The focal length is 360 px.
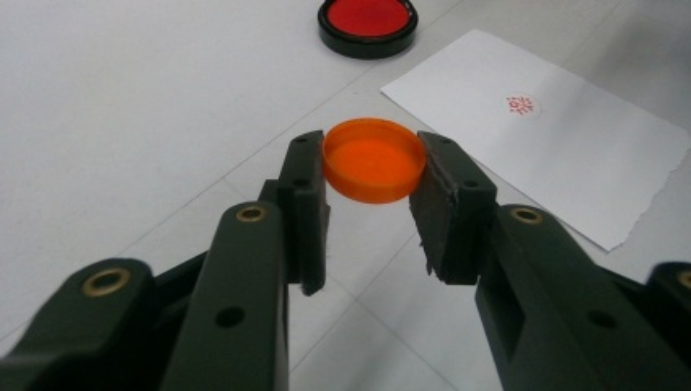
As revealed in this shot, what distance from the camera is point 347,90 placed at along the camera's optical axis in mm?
219

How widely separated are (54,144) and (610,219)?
0.292 m

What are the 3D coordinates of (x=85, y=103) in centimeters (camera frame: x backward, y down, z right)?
(-21.0, -5.5, -15.6)

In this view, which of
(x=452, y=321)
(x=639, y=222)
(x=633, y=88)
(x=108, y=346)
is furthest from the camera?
(x=633, y=88)

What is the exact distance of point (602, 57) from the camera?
23.9 centimetres

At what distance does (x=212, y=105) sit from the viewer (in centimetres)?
21.1

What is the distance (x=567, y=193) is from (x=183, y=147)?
204 mm

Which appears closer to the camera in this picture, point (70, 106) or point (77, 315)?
point (77, 315)

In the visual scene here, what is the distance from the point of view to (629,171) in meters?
0.186

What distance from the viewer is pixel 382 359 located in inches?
5.37

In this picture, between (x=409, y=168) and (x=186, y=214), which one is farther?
(x=186, y=214)

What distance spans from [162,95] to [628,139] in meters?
0.274

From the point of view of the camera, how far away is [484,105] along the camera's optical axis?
0.213m

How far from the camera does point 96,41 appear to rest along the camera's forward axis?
0.796ft

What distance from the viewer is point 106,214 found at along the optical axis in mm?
169

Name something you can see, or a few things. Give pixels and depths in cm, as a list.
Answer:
- cap (374, 160): 8.6 cm

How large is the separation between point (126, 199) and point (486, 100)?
0.208 m

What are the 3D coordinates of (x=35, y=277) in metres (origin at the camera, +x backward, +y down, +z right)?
(-0.152, 0.035, -0.134)
